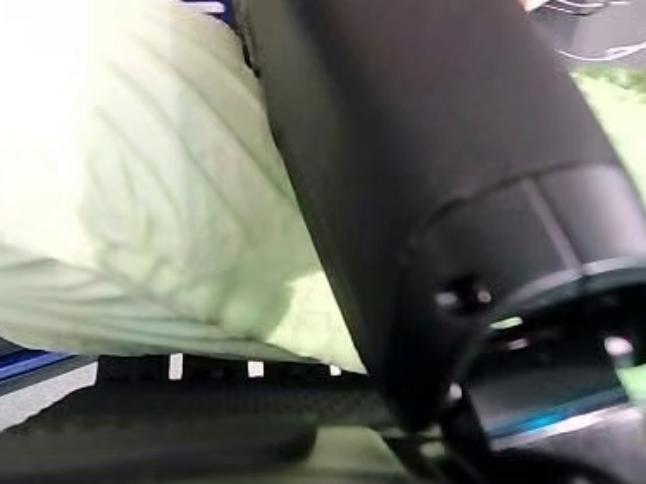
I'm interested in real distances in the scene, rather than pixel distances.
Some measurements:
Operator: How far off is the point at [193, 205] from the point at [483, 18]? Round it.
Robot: It comes to 5 cm.
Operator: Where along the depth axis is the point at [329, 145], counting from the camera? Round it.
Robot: Around 6 cm.
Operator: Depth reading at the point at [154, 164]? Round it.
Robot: Maybe 9 cm.
